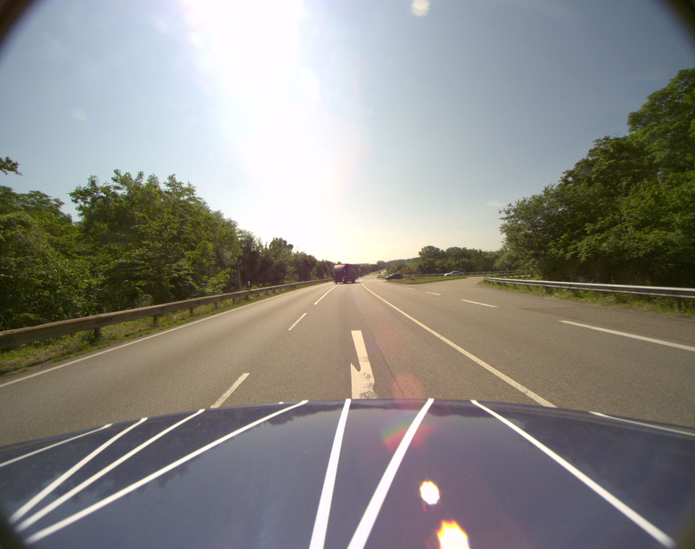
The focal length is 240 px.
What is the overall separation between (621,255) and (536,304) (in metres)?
11.6

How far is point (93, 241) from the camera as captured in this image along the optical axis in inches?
711

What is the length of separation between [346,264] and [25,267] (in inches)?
1499

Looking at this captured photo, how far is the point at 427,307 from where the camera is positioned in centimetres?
1134

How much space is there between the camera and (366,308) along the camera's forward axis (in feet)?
37.7

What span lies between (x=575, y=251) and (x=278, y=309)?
22.2 m

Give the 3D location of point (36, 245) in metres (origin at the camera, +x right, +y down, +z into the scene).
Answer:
(-12.43, -1.25, 9.72)

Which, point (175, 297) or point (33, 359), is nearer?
point (33, 359)

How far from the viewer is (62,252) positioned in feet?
37.3

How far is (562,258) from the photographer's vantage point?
19.1 m

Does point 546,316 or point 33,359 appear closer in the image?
point 33,359

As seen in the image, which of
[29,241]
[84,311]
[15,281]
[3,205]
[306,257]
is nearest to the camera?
[15,281]

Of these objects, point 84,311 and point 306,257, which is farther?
point 306,257

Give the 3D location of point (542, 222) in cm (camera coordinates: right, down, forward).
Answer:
(1766, -501, 2230)

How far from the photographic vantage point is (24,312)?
341 inches

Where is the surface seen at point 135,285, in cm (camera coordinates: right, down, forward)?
(-1215, 50, 1389)

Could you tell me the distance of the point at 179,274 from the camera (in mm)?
15457

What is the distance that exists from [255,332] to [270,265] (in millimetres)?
25976

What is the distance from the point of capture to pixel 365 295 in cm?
1895

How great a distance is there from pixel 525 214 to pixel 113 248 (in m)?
35.5

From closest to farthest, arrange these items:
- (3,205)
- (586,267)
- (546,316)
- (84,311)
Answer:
1. (546,316)
2. (84,311)
3. (586,267)
4. (3,205)

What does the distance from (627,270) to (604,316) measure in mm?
15105

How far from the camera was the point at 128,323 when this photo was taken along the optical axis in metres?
6.92
